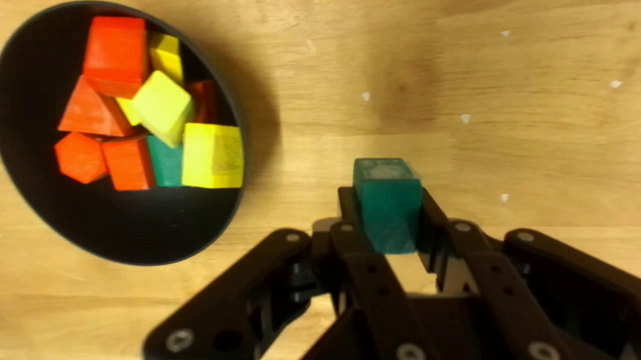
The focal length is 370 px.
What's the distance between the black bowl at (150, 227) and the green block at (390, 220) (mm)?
Estimated: 218 mm.
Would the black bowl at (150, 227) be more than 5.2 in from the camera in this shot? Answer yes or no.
Yes
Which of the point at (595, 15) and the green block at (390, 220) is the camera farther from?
The point at (595, 15) is further away.
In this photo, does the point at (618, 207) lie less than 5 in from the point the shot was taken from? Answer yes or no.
No
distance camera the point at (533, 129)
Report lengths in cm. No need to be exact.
The point at (533, 129) sits about 26 cm away.
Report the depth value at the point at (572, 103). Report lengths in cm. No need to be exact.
That's 25 cm.
